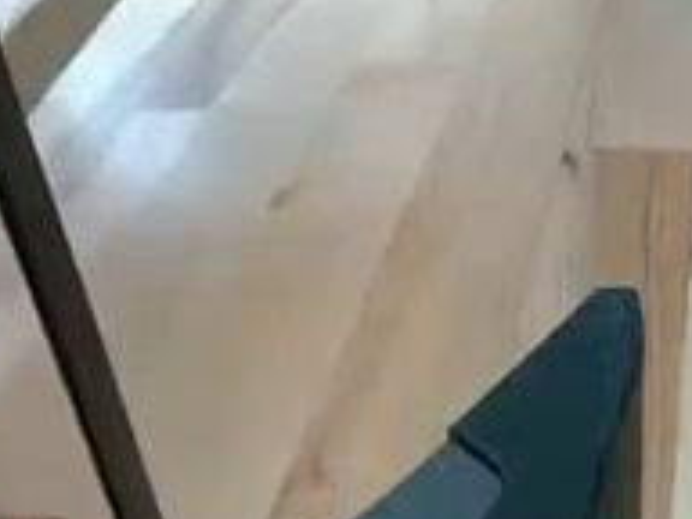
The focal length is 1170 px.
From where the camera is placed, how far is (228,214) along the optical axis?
364mm

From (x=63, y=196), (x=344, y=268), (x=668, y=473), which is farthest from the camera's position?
(x=63, y=196)

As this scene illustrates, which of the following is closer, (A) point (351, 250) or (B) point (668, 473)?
(B) point (668, 473)

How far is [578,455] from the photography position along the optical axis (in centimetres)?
7.2

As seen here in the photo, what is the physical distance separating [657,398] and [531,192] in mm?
92

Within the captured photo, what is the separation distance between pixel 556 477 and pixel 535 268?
0.253 m

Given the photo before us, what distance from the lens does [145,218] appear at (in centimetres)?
36.9

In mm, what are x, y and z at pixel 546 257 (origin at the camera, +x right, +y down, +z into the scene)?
(56, 0, 323)

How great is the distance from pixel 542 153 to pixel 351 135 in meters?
0.065

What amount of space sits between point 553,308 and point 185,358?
0.095m

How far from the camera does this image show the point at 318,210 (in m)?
0.358

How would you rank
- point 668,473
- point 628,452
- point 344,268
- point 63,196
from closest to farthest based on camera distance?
point 628,452 → point 668,473 → point 344,268 → point 63,196

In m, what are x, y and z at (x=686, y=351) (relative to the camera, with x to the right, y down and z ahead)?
(0.085, 0.023, 0.285)

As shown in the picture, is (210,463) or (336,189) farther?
(336,189)

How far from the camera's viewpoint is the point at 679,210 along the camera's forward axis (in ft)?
1.077

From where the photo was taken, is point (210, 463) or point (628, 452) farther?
point (210, 463)

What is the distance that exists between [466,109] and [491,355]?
0.118 m

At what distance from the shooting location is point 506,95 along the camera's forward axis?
39.4 centimetres

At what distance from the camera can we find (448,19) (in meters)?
0.444

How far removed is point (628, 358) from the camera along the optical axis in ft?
0.286

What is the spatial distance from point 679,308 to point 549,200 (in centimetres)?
6.1

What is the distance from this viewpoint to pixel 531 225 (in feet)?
1.101

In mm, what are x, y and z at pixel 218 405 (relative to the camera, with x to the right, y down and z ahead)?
(-29, 35, 301)
